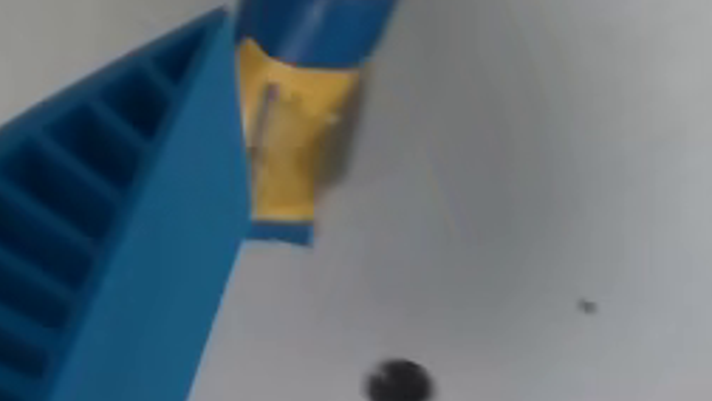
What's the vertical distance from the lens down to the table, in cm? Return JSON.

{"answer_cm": 36.1}

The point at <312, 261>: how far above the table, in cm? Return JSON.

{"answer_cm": 0.0}

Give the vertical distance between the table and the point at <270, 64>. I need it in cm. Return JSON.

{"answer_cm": 3.5}

